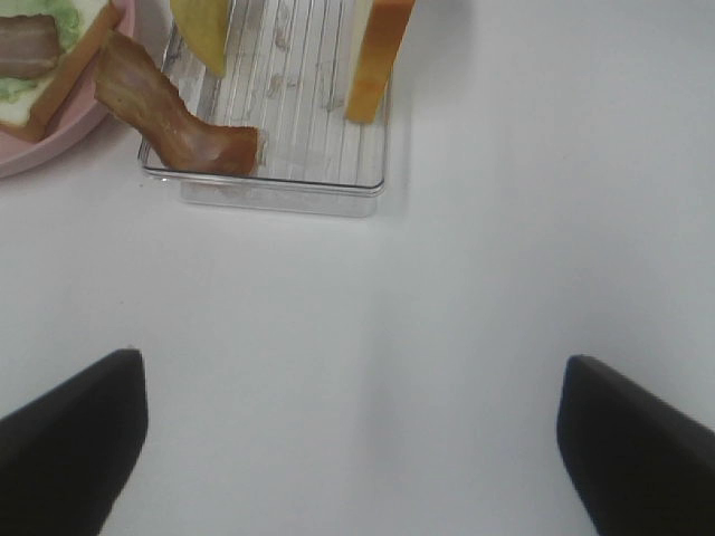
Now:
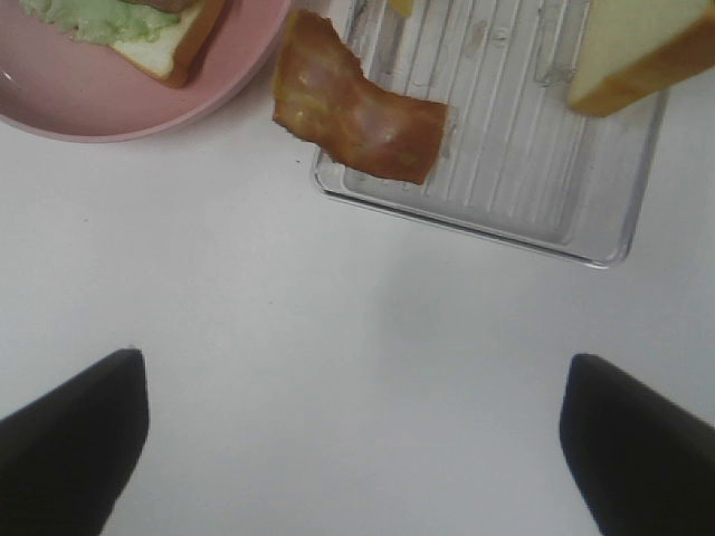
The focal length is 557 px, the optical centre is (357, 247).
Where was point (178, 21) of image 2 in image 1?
[35, 86]
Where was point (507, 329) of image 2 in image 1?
[331, 288]
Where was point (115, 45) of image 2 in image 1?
out of view
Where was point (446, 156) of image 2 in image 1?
[263, 164]
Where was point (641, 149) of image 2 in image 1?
[406, 142]
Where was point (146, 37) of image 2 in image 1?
[8, 99]
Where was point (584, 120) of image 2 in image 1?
[359, 127]
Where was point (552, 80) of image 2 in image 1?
[334, 107]
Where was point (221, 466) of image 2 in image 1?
hidden
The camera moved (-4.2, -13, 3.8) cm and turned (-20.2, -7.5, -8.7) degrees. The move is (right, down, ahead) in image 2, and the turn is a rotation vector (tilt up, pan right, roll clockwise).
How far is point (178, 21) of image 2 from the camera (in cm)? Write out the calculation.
In image 1: (35, 86)
Lens distortion: small
With the camera's turn undone = (35, 86) rotated by (20.2, 7.5, 8.7) degrees = (120, -193)
Shift in y = -193 - 21 = -214 px
Pixels from centre = -193 - 247 = -440 px
Depth = (focal length × move down - pixels from centre × move ahead) / shift = (557 × (-13) - (-440) × 3.8) / (-214) = (-7241 - (-1672)) / (-214) = -5569 / (-214) = 26.0 cm
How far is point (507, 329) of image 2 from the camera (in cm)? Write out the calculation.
In image 1: (331, 288)
Lens distortion: small
With the camera's turn undone = (331, 288) rotated by (20.2, 7.5, 8.7) degrees = (414, 89)
Shift in y = 89 - 329 = -240 px
Pixels from centre = 89 - 247 = -158 px
Depth = (focal length × move down - pixels from centre × move ahead) / shift = (557 × (-13) - (-158) × 3.8) / (-240) = (-7241 - (-600.4)) / (-240) = -6640.6 / (-240) = 27.7 cm
